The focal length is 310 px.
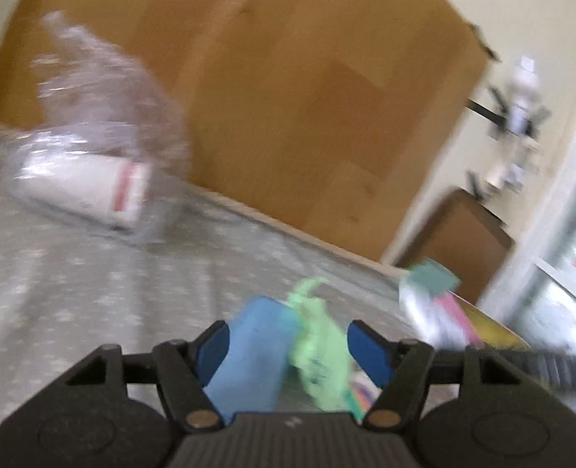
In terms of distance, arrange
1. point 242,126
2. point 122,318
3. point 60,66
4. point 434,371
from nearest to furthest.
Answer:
point 434,371, point 122,318, point 60,66, point 242,126

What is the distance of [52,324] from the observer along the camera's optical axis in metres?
0.16

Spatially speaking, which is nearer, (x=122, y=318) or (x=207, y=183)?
(x=122, y=318)

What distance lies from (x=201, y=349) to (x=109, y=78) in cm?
32.0

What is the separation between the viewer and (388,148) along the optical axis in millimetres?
455

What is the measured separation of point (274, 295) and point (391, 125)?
305 millimetres

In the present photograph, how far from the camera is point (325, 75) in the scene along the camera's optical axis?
376 mm

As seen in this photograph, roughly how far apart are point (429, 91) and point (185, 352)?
49.6cm

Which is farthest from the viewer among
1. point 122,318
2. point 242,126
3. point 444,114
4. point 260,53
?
point 444,114

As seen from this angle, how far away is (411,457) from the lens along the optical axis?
1.66 inches

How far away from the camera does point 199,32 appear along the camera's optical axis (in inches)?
12.28

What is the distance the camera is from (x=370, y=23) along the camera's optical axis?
1.133 ft

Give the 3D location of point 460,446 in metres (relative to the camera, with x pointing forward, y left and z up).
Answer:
(0.042, -0.034, -0.041)

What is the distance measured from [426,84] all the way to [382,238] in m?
0.28

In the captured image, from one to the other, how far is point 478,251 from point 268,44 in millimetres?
577

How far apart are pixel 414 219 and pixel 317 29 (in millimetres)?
364

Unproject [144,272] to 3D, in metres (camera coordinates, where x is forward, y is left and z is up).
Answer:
(0.266, 0.134, -0.034)

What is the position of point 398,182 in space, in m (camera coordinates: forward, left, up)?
(0.490, -0.184, 0.087)

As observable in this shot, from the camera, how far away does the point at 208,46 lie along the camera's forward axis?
0.32 m

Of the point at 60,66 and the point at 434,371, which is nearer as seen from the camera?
the point at 434,371

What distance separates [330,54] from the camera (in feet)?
1.19

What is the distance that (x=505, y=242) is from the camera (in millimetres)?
615

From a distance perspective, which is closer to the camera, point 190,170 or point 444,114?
point 190,170
